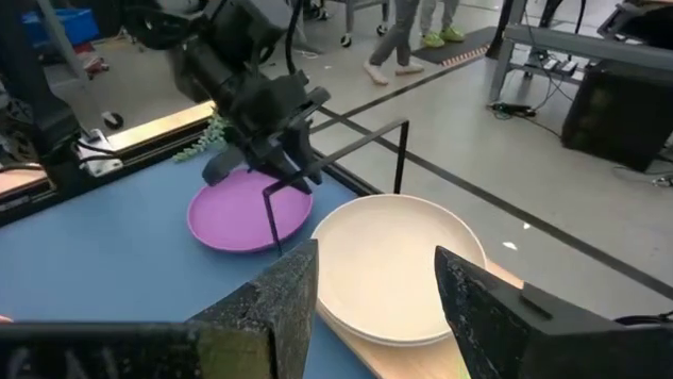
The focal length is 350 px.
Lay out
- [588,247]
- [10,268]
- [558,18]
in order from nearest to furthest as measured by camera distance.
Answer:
[10,268] < [588,247] < [558,18]

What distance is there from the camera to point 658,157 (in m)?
1.94

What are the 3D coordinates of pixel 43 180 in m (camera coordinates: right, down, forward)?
(-0.522, -0.016, 0.611)

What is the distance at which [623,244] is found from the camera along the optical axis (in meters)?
1.54

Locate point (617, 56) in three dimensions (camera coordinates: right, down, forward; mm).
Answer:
(1558, -735, 1895)

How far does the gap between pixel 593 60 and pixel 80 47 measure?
13.239 ft

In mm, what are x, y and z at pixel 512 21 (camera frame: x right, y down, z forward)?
(1196, -1134, 2322)

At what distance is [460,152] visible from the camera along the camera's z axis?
2137 mm

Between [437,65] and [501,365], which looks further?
[437,65]

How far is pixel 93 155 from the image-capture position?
59.4 centimetres

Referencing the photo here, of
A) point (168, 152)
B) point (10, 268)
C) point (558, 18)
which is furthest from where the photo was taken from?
point (558, 18)

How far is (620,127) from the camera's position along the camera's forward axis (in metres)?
1.90

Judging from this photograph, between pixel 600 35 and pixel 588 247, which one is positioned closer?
pixel 588 247

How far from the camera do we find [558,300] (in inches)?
2.58

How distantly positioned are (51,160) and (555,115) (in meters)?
2.77

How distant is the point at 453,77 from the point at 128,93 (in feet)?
9.01

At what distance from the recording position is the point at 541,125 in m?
2.34

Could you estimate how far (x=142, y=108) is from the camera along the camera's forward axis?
2645 millimetres

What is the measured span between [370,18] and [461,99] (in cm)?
192.1

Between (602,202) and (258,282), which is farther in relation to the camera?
(602,202)

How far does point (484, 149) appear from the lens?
2158 millimetres

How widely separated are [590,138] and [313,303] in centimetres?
248.5

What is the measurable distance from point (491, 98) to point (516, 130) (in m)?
0.38
